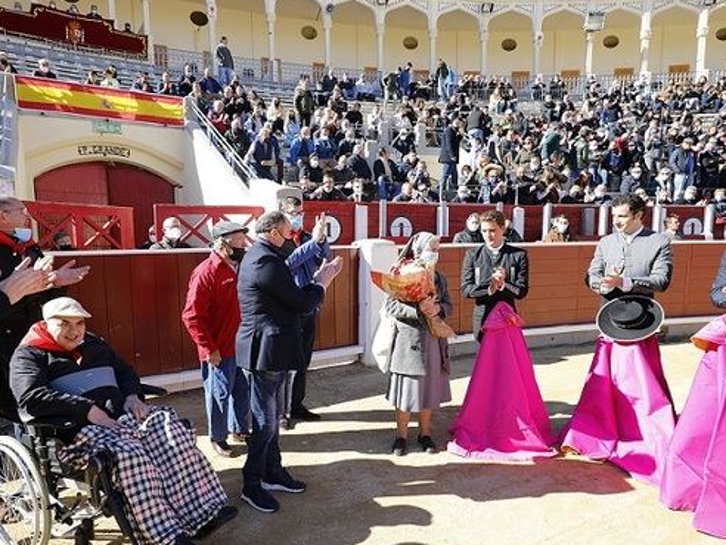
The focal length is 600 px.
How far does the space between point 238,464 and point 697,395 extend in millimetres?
2862

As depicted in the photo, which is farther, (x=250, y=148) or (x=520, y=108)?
(x=520, y=108)

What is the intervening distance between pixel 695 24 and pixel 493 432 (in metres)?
34.2

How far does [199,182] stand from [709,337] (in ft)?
40.9

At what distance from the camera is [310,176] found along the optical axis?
526 inches

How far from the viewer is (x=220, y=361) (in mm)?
4094

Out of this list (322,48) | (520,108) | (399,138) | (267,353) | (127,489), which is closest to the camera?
(127,489)

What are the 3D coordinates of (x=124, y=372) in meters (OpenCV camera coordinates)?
(-1.32, 0.55, 3.19)

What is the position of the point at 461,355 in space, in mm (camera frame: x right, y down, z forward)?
(1257, 1076, 7798)

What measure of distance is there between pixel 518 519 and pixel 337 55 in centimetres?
2988

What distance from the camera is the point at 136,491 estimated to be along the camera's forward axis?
2.55m

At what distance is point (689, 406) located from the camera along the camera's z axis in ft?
11.1

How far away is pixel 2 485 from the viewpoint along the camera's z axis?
126 inches

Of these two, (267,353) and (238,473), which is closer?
(267,353)

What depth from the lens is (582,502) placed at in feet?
11.6

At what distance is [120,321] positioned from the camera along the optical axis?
17.1ft

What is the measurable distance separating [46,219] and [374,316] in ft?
12.8

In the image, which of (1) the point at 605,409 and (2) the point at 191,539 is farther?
(1) the point at 605,409

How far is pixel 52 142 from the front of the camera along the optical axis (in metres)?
12.4

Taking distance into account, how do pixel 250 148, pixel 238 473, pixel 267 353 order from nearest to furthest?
pixel 267 353 → pixel 238 473 → pixel 250 148

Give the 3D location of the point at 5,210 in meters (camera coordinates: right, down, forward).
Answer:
(-2.02, -0.35, 3.26)

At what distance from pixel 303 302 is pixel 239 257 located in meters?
1.12

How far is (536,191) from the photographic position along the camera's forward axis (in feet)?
43.5
